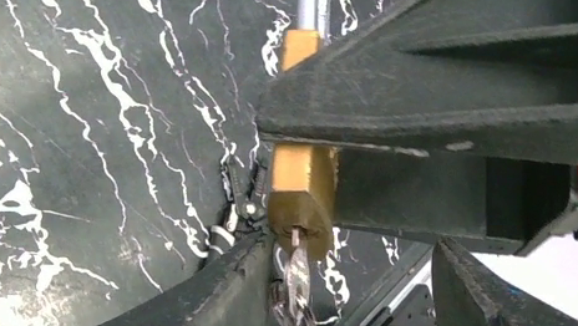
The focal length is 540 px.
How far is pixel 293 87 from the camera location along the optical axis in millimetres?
122

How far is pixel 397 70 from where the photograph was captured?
121mm

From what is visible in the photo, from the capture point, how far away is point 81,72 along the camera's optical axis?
1.276ft

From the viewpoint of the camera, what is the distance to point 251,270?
4.83 inches

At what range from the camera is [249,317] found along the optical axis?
12.0 cm

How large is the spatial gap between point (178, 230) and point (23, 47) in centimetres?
16.3

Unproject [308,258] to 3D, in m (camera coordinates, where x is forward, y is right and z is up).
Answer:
(0.153, 0.006, -0.027)

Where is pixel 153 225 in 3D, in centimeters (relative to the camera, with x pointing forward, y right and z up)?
(41.4, -9.8, -4.7)

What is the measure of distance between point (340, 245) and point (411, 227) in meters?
0.383

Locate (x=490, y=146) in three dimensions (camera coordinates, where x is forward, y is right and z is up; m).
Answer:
(0.111, 0.043, 0.004)

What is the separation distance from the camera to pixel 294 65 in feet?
0.436

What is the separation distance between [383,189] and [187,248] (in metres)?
0.284

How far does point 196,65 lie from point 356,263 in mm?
261

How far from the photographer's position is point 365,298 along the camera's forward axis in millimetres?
568

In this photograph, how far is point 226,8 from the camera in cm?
47.8

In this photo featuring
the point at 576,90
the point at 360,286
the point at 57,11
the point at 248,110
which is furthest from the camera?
the point at 360,286

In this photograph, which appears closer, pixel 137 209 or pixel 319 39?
pixel 319 39

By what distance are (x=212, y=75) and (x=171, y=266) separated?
0.160 metres

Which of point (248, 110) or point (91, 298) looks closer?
point (91, 298)

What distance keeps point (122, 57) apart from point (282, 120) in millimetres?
321

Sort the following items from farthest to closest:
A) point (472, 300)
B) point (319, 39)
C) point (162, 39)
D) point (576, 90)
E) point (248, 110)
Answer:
point (248, 110), point (162, 39), point (319, 39), point (576, 90), point (472, 300)

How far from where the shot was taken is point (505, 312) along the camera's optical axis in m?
0.084

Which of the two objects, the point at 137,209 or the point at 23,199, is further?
the point at 137,209
